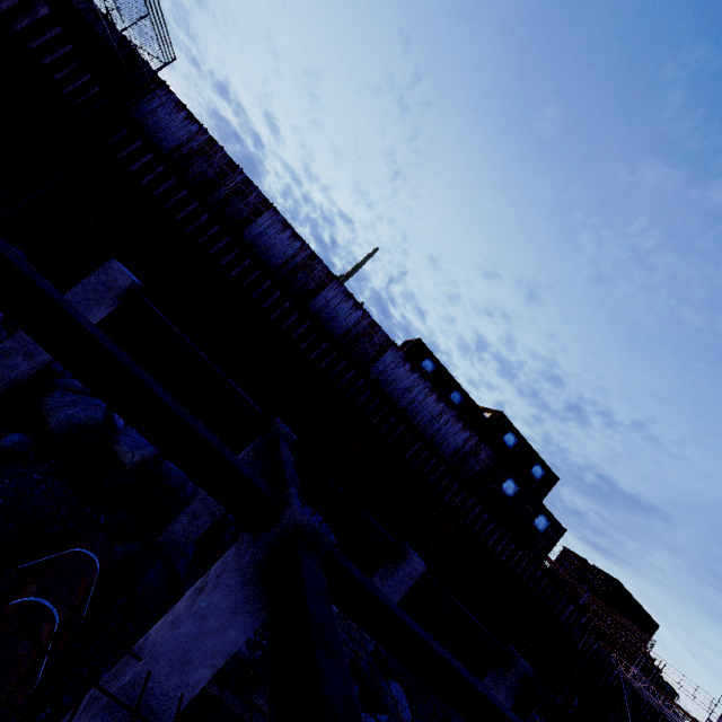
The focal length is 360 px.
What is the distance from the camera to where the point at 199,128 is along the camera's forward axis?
47.9ft

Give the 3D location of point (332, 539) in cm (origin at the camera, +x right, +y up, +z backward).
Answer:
(-31, -191, -385)

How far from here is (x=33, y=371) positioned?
7742mm

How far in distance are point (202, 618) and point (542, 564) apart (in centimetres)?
1730

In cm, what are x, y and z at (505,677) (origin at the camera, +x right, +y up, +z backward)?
(419, -915, -1044)

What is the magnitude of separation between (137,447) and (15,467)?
6.81ft

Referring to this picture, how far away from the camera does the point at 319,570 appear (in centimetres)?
328

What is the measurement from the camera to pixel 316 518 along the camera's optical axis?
4008mm

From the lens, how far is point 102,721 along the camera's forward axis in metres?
3.32

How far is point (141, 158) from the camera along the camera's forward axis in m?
11.9

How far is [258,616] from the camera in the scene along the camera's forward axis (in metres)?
3.67

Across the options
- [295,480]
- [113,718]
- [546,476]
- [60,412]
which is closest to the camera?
[113,718]

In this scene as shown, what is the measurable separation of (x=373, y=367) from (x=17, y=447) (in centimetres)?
1207

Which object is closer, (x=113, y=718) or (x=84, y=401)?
(x=113, y=718)

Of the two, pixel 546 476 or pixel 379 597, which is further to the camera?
pixel 546 476

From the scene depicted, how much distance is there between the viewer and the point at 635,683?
18812 mm

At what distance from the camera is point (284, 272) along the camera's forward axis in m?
15.5

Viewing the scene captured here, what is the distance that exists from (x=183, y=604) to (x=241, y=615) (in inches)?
29.2

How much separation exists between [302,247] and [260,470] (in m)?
10.5

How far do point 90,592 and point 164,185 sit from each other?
11641mm

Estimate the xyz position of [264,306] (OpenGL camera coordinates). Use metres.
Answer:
(-3.46, 1.96, -12.96)

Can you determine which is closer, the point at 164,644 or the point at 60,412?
the point at 164,644

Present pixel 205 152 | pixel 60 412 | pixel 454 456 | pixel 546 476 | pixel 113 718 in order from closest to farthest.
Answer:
pixel 113 718
pixel 60 412
pixel 205 152
pixel 454 456
pixel 546 476
